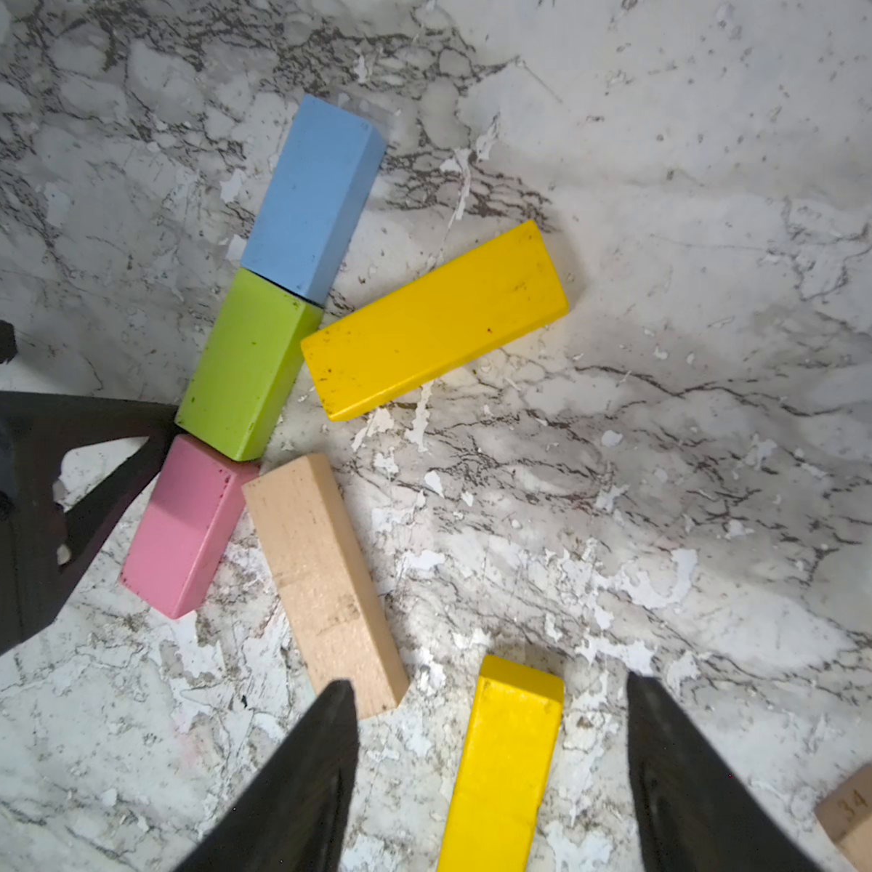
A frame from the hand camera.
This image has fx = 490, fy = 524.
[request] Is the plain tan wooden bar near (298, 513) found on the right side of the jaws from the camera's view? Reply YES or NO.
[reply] NO
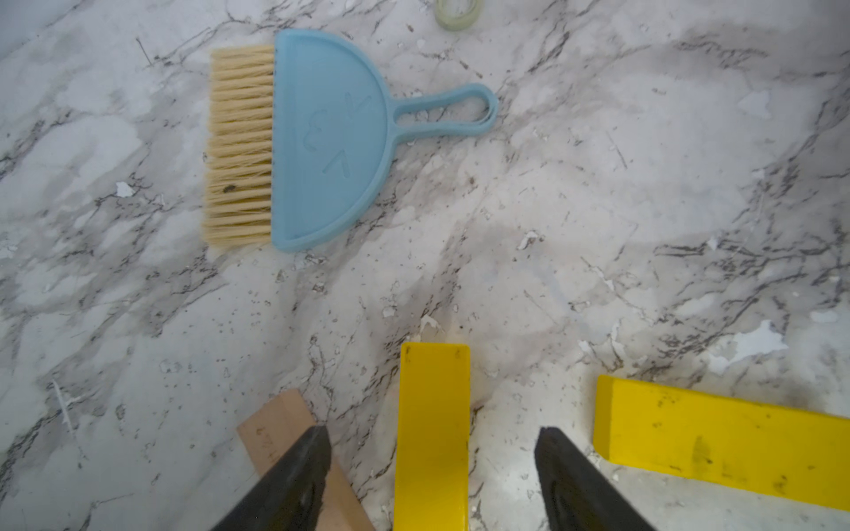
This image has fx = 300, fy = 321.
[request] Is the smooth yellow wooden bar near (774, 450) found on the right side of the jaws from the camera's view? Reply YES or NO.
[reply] YES
